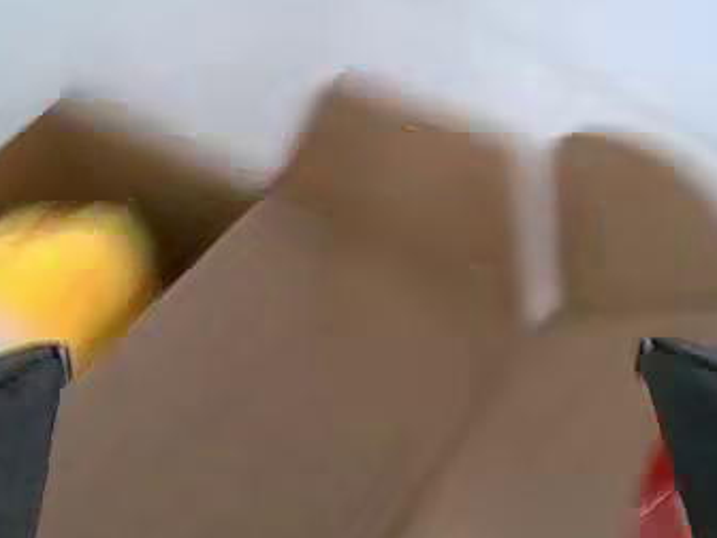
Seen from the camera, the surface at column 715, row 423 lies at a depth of 3 inches.
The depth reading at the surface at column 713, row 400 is 3 inches.
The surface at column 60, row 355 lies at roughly 4 inches from the camera.
